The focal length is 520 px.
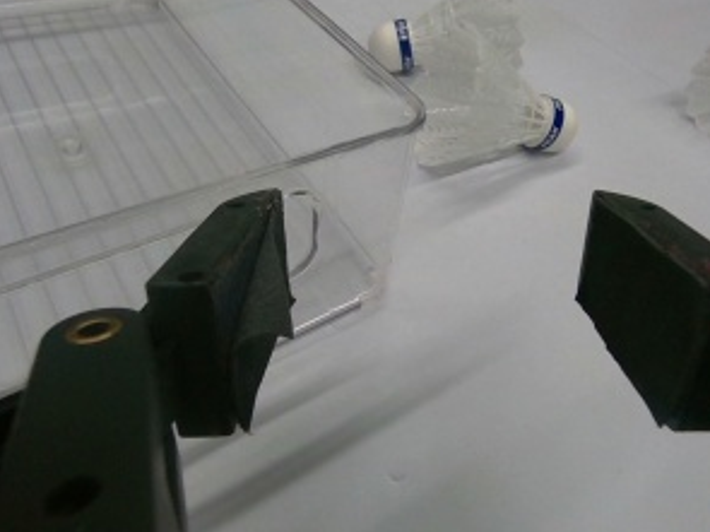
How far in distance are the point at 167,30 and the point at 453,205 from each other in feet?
0.641

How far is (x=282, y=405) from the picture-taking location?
16.5 centimetres

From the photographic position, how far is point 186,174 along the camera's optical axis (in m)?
0.225

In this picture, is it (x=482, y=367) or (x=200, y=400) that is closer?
(x=200, y=400)

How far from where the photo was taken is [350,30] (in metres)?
0.320

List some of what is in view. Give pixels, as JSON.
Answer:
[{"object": "clear plastic tray", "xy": [80, 128]}]

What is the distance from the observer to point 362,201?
0.480 feet

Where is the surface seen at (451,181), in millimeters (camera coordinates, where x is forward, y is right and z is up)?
(238, 45, 39)

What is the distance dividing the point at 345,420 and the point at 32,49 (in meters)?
0.248

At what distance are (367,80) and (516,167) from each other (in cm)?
12.0

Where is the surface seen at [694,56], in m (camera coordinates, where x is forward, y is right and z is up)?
(0.339, 0.239, 0.148)

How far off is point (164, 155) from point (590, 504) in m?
0.210

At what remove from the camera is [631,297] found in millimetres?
87

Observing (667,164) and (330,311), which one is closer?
(330,311)

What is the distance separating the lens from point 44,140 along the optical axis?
233 millimetres

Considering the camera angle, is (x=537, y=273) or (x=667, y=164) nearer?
(x=537, y=273)

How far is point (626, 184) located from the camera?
0.246m

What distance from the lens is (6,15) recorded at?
294 mm
